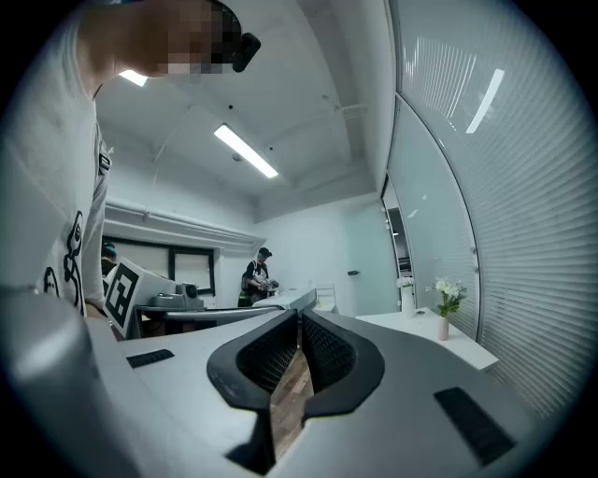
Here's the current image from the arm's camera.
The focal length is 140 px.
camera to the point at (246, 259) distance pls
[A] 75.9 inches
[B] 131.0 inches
[B]
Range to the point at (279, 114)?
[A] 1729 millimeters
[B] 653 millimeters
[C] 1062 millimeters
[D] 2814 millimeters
[A]
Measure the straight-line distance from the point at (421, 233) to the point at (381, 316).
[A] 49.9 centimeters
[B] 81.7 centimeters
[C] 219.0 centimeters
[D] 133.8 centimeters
[B]
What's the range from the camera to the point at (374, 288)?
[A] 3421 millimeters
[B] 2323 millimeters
[B]
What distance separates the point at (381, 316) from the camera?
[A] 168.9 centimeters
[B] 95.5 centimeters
[B]
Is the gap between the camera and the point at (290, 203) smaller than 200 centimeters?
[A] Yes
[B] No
[B]
